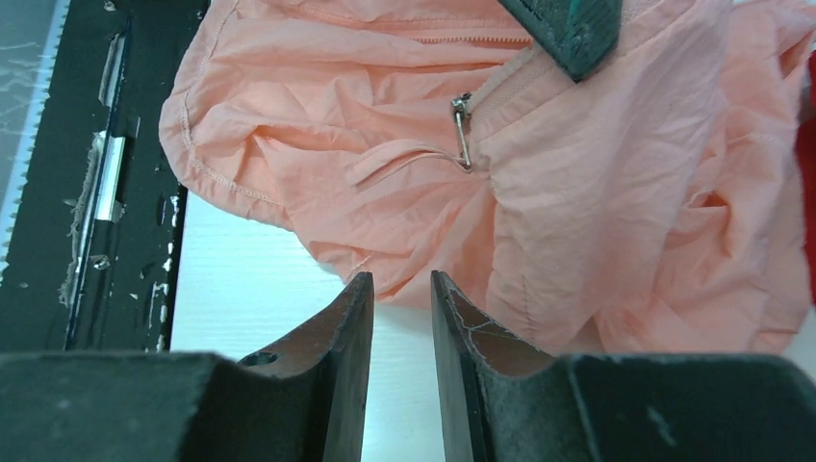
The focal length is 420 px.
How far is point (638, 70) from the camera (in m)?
0.104
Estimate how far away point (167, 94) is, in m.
0.336
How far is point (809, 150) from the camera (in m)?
0.311
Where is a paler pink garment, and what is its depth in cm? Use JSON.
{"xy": [582, 264], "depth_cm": 13.7}
